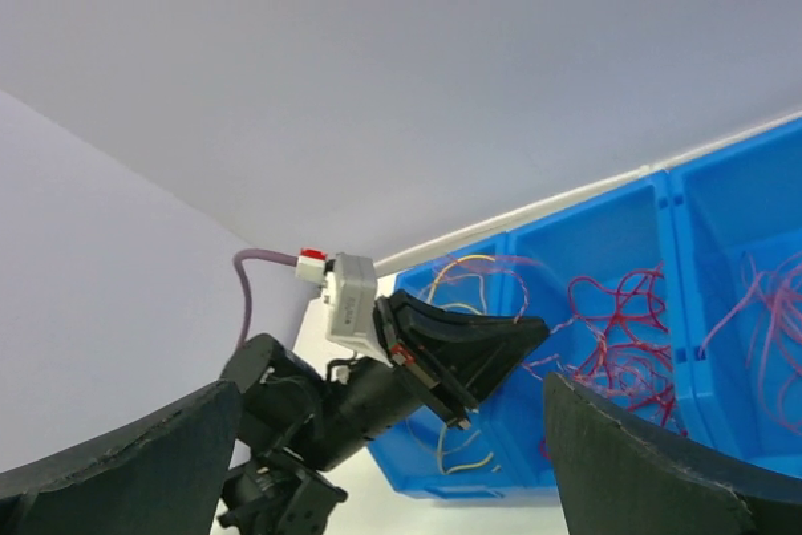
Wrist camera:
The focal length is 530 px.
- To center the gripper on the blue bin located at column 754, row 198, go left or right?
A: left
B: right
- B
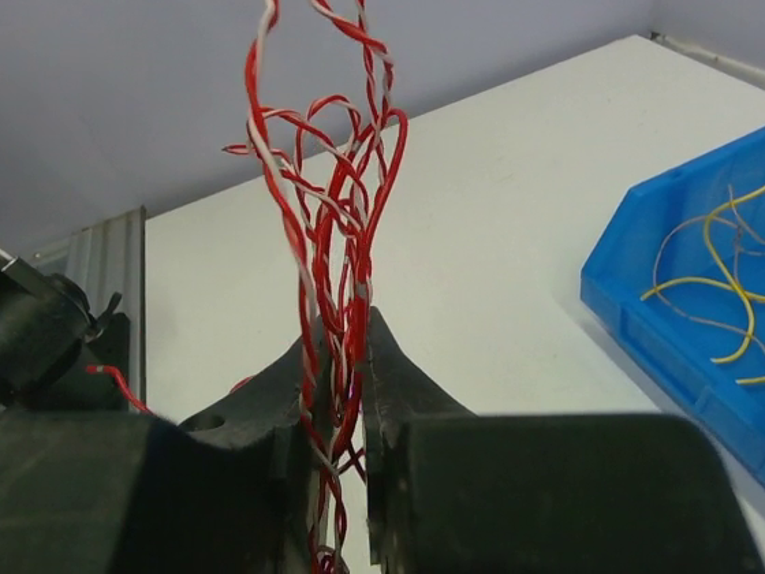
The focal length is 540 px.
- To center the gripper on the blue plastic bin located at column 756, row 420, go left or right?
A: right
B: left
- A
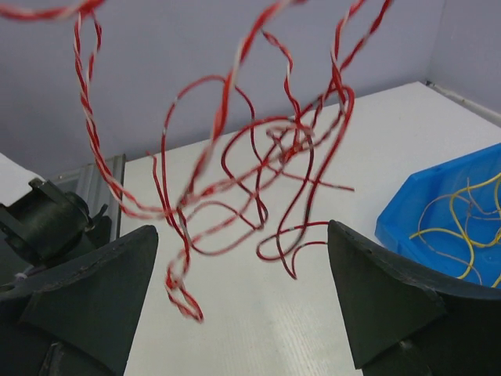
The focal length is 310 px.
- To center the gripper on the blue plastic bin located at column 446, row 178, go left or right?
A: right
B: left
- A
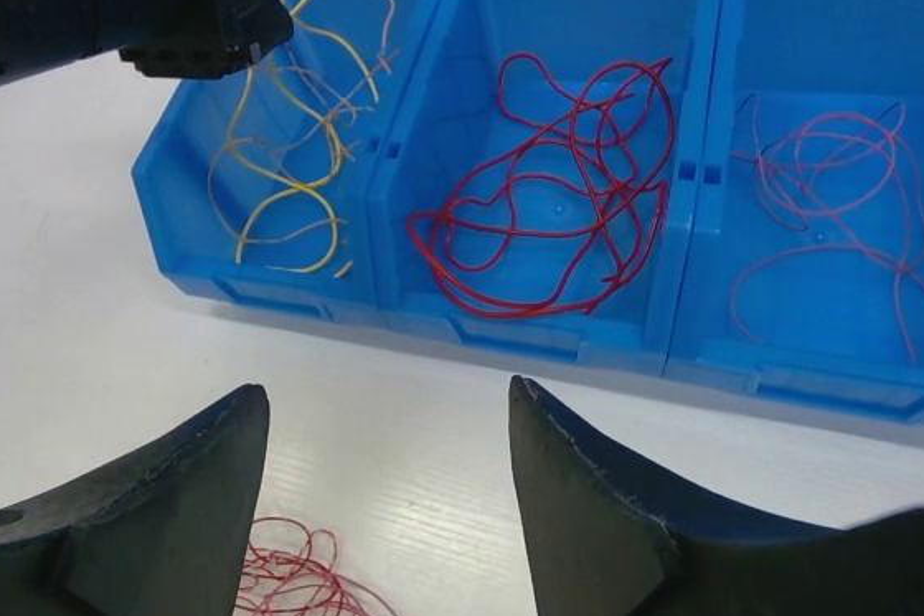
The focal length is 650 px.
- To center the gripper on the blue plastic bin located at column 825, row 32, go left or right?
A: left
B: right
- B
